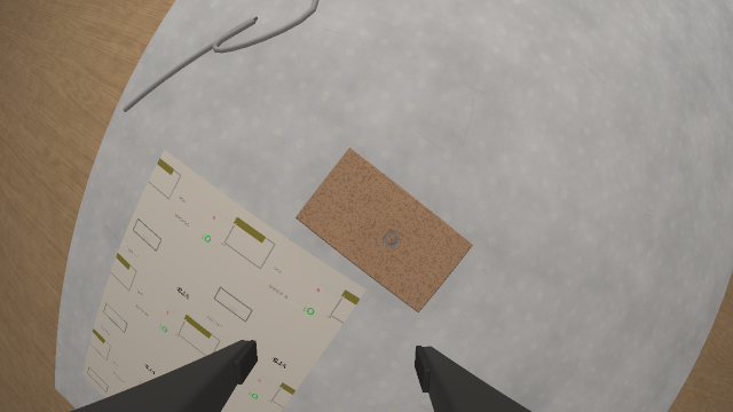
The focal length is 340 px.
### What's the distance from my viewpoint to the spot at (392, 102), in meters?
0.25 m

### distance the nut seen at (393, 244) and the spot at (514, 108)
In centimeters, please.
15 cm

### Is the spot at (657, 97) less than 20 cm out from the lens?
no

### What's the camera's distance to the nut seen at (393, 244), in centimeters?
22 cm

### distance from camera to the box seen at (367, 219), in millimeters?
229 mm

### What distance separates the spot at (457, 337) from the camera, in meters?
0.25 m

